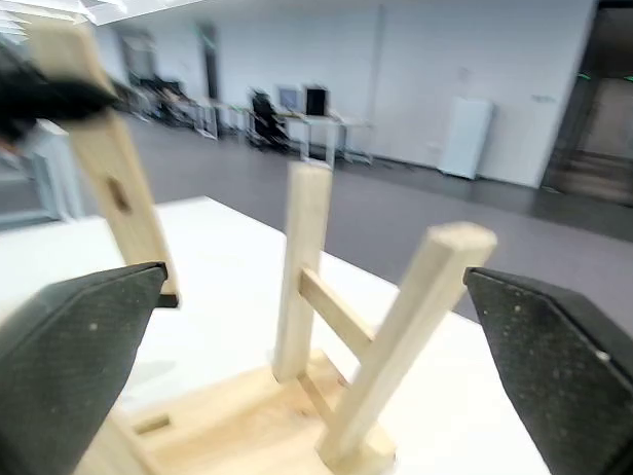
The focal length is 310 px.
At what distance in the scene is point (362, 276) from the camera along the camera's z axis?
598 mm

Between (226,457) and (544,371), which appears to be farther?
(226,457)

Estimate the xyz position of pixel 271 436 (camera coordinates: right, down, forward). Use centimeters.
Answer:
(-4.0, 17.9, 27.3)

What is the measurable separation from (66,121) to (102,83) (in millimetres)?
34

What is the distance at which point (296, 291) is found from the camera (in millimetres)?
284

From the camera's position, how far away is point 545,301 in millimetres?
70

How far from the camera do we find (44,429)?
6.4 cm

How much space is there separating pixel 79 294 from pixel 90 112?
0.604ft

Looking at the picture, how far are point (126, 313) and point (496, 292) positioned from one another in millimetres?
105

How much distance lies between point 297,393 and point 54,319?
11.36 inches

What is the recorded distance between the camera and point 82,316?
73mm

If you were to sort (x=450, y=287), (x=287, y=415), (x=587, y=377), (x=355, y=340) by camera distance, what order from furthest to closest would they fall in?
(x=287, y=415) → (x=355, y=340) → (x=450, y=287) → (x=587, y=377)

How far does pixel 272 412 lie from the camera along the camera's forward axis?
294 millimetres

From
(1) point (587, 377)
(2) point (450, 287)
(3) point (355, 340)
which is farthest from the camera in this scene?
(3) point (355, 340)

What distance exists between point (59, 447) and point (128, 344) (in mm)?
27

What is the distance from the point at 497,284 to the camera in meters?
0.086

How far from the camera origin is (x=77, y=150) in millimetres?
217

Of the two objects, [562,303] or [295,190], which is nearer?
[562,303]

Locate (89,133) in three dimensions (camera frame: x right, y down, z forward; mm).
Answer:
(-149, -68, 210)

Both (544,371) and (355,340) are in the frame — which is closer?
(544,371)

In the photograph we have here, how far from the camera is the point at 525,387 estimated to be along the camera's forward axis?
74 millimetres

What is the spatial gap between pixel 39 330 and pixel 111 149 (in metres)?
0.191

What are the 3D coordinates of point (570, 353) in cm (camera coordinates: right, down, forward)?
(5.3, 2.4, 6.3)
